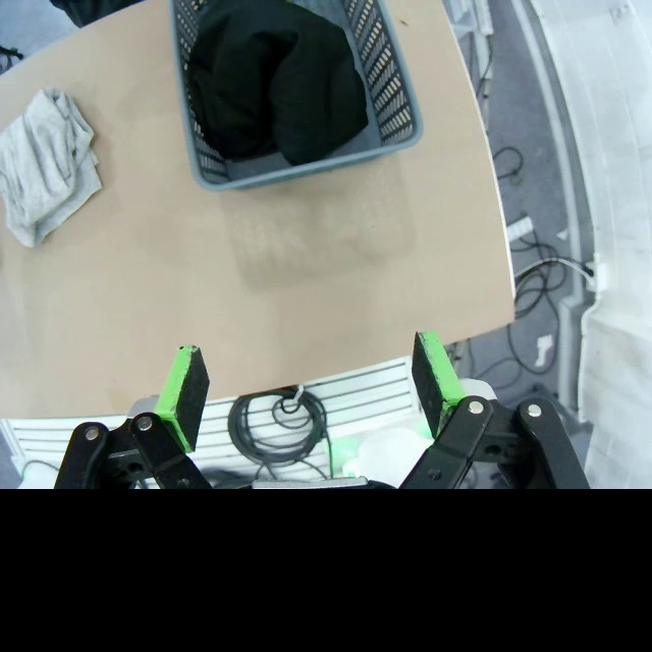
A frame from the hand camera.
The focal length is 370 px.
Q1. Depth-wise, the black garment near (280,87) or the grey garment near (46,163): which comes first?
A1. The black garment is in front.

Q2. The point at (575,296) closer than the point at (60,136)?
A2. No

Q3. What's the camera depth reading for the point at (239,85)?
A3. That's 0.307 m.

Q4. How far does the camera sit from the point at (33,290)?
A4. 0.440 m, roughly.

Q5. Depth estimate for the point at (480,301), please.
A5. Roughly 0.487 m.

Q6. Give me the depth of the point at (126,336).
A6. The camera is 0.457 m from the point at (126,336).

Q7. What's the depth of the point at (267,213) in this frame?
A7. Roughly 0.456 m.

